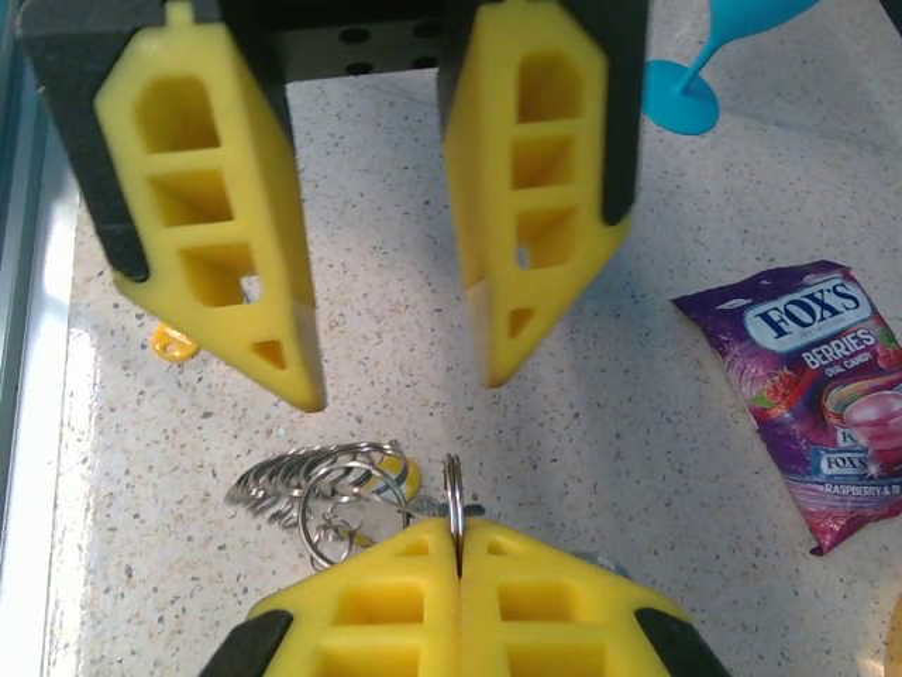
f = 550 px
lateral delta fingertips to the purple snack packet at (x=804, y=342)
(Unit: m)
Right 0.208 m
Forward gap along the gripper's axis between gripper tips and the purple snack packet at (x=804, y=342), in m?
About 0.228 m
